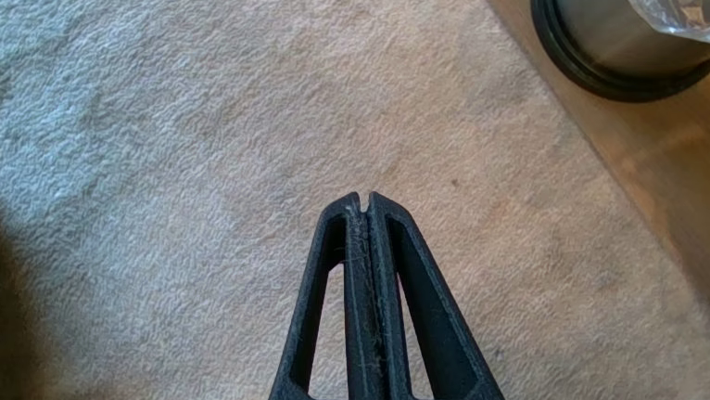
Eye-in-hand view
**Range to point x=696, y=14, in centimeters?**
about 43.4 centimeters

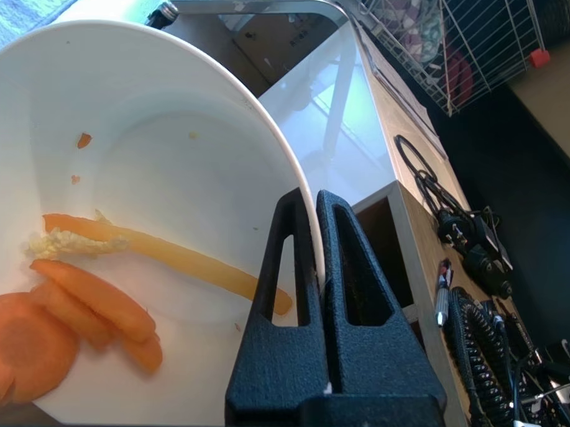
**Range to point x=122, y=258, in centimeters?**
about 15.4 centimeters

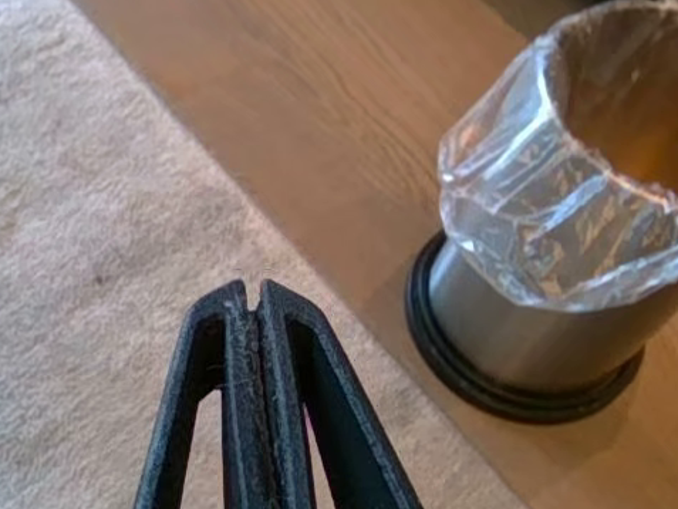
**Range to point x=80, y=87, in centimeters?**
about 103.0 centimeters

